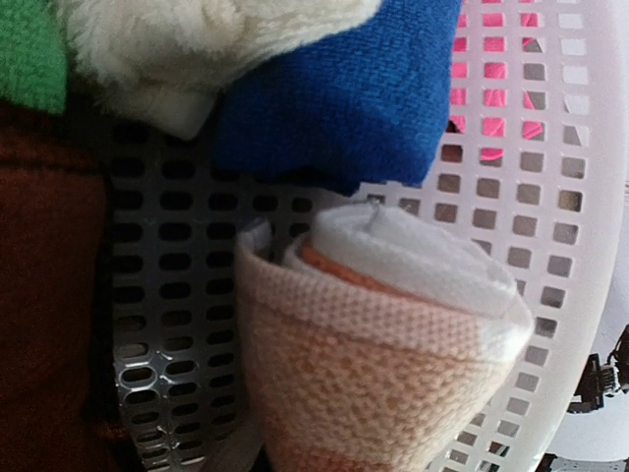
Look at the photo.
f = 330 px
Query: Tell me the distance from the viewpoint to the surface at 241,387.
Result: About 122 millimeters.
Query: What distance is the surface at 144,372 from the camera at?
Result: About 94 millimeters.
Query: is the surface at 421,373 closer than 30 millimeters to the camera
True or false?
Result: False.
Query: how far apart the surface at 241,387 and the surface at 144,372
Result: About 42 millimeters.
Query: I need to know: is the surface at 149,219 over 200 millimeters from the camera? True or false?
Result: False.
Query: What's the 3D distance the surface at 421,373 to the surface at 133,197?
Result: About 86 millimeters.
